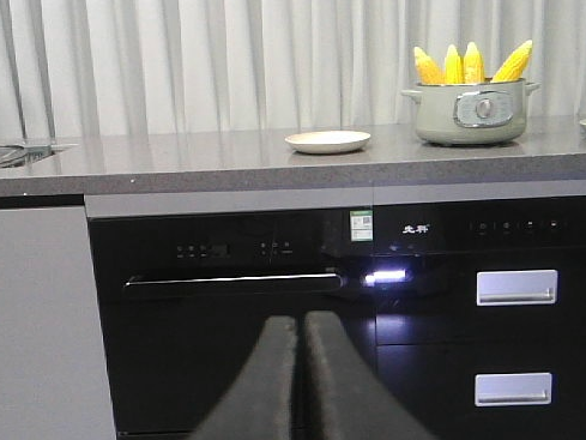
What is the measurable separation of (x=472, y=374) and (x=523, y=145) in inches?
19.76

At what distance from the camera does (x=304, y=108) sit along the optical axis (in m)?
1.77

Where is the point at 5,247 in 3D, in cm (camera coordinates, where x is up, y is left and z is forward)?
(-5.6, 58.0, 121.1)

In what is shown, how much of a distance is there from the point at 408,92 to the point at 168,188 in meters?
0.56

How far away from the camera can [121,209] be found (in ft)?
3.92

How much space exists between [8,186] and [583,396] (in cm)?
127.7

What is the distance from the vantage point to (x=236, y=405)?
0.08 meters

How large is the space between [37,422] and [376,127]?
44.08 inches

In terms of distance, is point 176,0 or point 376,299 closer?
point 376,299

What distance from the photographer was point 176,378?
50.76 inches

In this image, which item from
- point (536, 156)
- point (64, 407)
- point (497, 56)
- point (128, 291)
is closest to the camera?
point (536, 156)

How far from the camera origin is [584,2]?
1.64 m

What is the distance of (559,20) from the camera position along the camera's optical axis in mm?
1671

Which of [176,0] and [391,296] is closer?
[391,296]

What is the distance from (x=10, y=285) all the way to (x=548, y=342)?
3.692 feet

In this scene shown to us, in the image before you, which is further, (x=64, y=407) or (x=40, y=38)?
(x=40, y=38)

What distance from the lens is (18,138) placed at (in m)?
1.81

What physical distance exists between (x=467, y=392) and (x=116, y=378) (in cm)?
75.9

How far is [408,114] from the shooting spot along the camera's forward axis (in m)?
1.74

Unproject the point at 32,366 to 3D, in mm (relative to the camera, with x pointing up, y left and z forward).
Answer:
(-311, 552, 1282)

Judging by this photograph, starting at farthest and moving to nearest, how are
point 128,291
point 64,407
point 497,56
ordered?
point 497,56 > point 64,407 > point 128,291

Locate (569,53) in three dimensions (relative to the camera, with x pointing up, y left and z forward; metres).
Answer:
(0.478, -0.794, 1.696)

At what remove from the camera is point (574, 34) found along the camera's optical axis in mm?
1680
